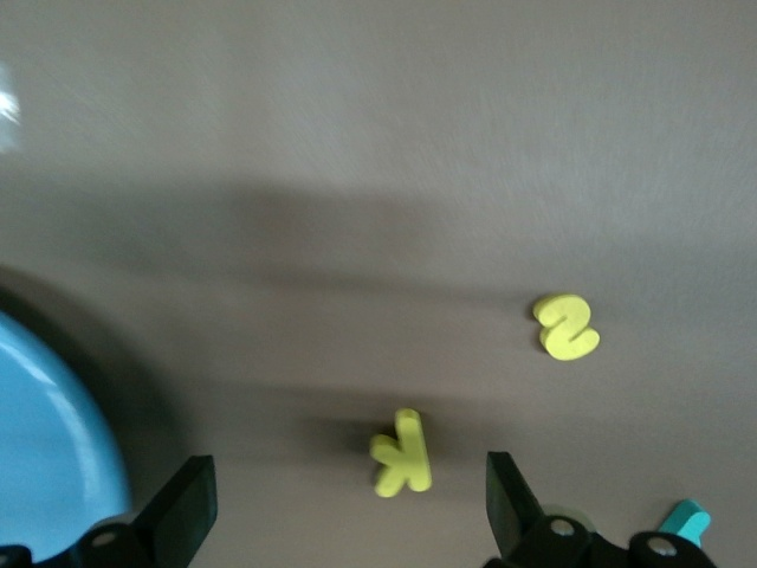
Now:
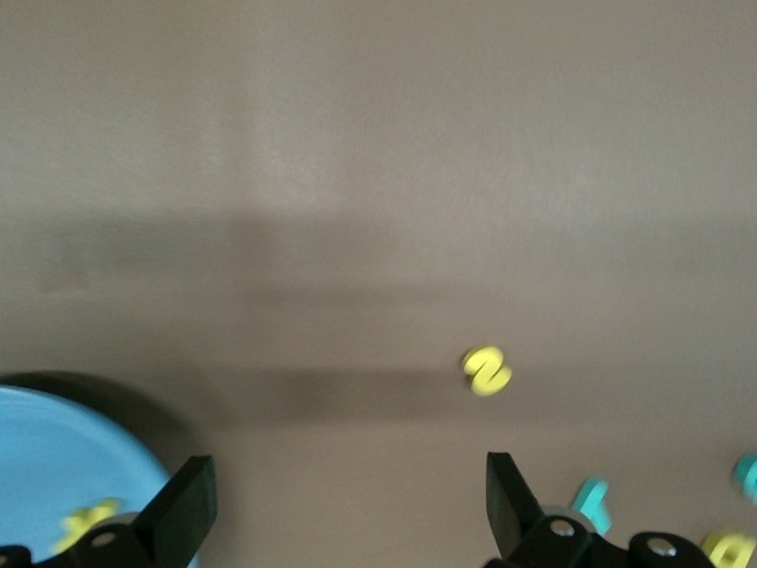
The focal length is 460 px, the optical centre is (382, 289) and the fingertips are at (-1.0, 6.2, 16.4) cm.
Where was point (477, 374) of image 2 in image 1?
[555, 329]
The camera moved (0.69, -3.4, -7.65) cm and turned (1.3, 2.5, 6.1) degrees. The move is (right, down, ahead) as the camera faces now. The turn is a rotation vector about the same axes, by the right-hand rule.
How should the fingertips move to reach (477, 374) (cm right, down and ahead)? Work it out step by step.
Match in image 1: (555, 329)
Lens distortion: small
With the camera's turn undone = (555, 329) rotated by (-1.3, -2.5, -6.1) degrees = (537, 322)
Disparity in x = 537 - 477 = 60 px
Pixels from centre = 537 - 382 = 155 px
Depth = (focal length · move right - pixels from centre · move ahead) / disparity = (460 · 0.69 - 155 · (-7.65)) / 60 = (317.4 - (-1185.75)) / 60 = 1503.15 / 60 = 25.1 cm
Right of the camera = (x - centre x) · depth / focal length = (477 - 382) · 25.1 / 460 = 5.2 cm
Down from the camera = (y - centre y) · depth / focal length = (374 - 289) · 25.1 / 460 = 4.6 cm
From the fingertips = (right, down, depth) - fingertips = (5.2, 4.6, 25.1) - (-1.0, 6.2, 16.4) = (6.2, -1.6, 8.7) cm
Between the fingers? no
